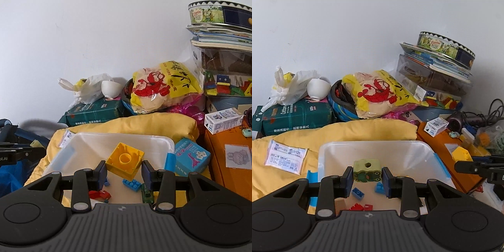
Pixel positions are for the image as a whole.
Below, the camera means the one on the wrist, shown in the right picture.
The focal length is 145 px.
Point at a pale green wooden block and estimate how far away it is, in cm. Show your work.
Pixel: (367, 170)
Endpoints: (367, 158), (367, 182)
Size in pixels = 182 - 158 = 24 px
Physical size ≈ 2.3 cm
Depth = focal length · physical size / size in pixels = 145 · 2.3 / 24 = 13.9 cm
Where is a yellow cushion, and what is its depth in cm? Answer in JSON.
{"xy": [271, 174], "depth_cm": 32.7}
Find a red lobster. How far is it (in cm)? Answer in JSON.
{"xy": [381, 93], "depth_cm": 47.2}
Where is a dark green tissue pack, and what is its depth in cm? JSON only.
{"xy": [296, 118], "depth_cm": 45.4}
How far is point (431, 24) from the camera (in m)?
0.55
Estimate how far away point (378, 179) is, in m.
0.14
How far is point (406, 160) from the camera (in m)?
0.39
